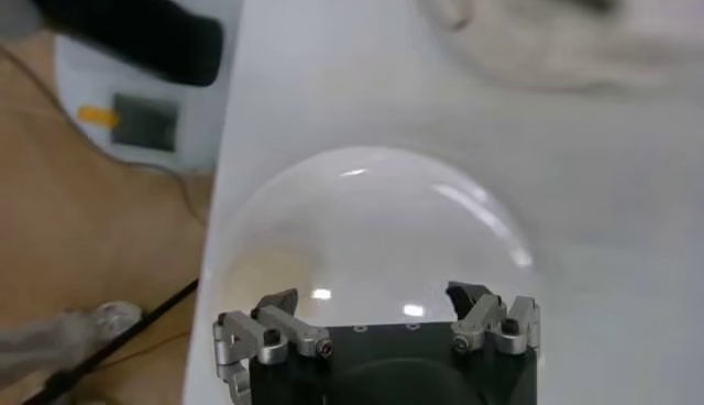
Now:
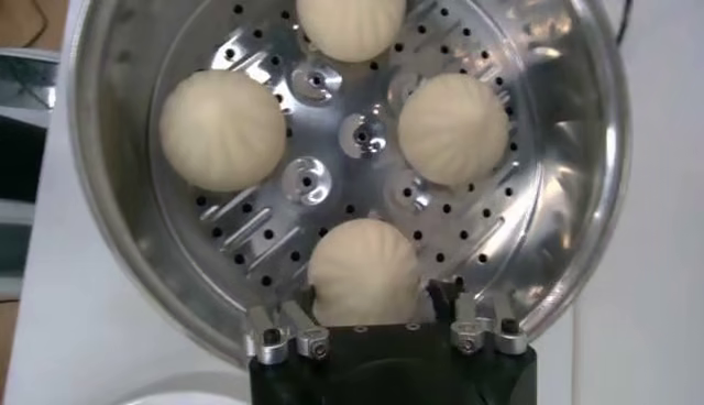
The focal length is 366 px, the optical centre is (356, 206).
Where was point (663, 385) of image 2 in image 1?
out of view
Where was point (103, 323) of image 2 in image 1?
[316, 90]
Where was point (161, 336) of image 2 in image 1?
[368, 107]
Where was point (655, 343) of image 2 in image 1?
out of view
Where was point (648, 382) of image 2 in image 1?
out of view
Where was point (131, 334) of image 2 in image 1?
[341, 102]
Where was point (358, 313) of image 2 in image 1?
out of view
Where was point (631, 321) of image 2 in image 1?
out of view
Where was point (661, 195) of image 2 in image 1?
out of view
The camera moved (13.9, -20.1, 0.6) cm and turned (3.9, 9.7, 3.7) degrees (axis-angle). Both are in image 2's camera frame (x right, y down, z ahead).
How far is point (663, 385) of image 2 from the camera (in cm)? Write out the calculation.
Same point in image 1: out of view, so can't triangulate
Depth ≈ 40.7 cm
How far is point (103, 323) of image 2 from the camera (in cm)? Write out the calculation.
Same point in image 1: (316, 90)
Lens distortion: small
Without the rotation = (316, 90) rotated by (-3.9, -9.7, -3.7) degrees = (246, 118)
Disparity in y = 118 - 323 = -205 px
Pixels from centre = 118 - 206 = -88 px
Depth = (focal length · move down - pixels from centre · move ahead) / disparity = (366 · (-20.1) - (-88) · 0.6) / (-205) = (-7356.6 - (-52.8)) / (-205) = -7303.8 / (-205) = 35.6 cm
